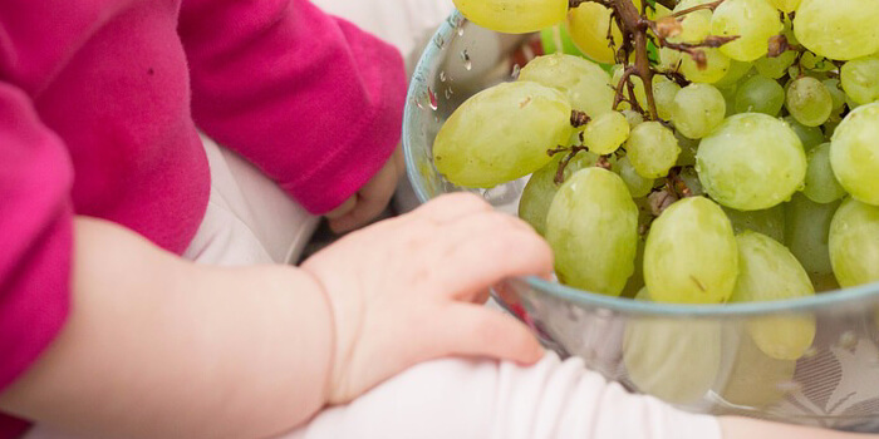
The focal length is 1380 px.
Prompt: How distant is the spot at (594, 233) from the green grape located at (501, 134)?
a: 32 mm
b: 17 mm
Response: a

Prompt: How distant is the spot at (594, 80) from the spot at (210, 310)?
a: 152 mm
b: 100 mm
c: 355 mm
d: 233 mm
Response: b

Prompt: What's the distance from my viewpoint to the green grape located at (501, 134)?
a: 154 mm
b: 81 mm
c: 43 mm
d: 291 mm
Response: d

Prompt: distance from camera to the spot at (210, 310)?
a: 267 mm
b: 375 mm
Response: a

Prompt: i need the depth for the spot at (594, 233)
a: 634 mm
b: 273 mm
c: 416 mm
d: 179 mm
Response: b

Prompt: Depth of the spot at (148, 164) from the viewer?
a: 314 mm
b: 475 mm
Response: a

